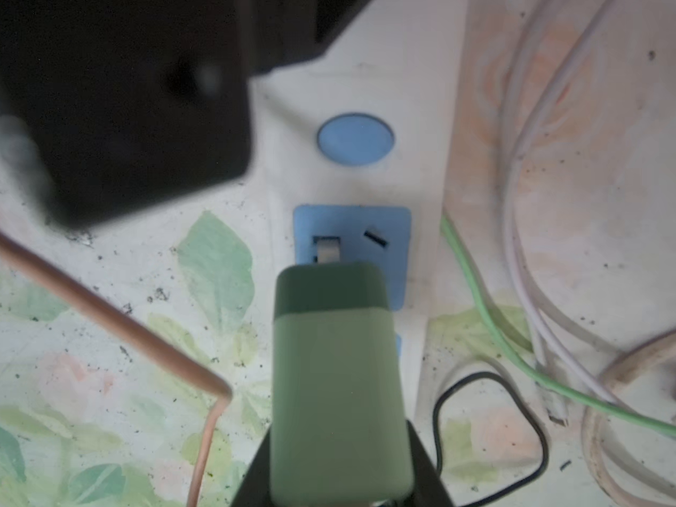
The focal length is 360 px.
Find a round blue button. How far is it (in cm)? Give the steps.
Location: (353, 138)
Endpoints: (317, 139), (394, 139)
Apparent size = 394 − 317 = 77 px
Real size ≈ 2.0 cm
Depth = focal length × real size / apparent size = 360 × 2.0 / 77 = 9.4 cm
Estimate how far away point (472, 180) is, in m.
0.126
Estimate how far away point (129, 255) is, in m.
0.145
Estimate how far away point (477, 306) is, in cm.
14.7
